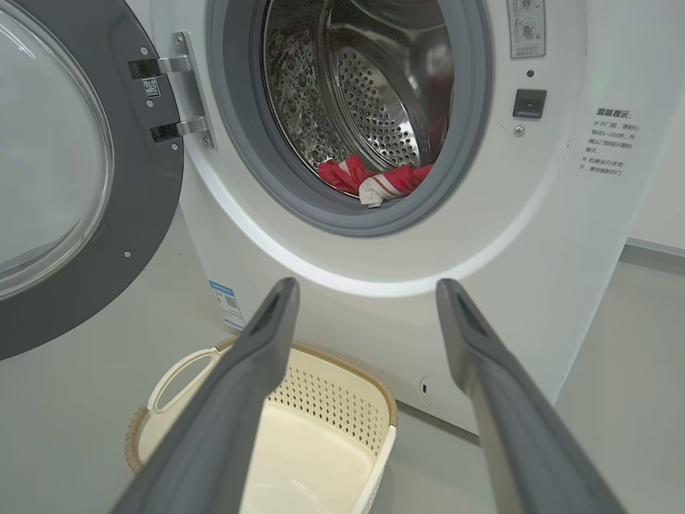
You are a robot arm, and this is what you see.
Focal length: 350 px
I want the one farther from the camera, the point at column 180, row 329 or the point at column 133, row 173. The point at column 180, row 329
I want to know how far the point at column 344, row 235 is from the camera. 412 mm
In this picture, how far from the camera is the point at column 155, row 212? 410 mm
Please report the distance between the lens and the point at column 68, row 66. 308 mm
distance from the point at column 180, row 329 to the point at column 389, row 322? 476 mm
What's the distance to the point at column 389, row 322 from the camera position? 426 mm
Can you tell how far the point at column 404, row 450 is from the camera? 477 mm
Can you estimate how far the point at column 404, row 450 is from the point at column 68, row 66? 568 mm
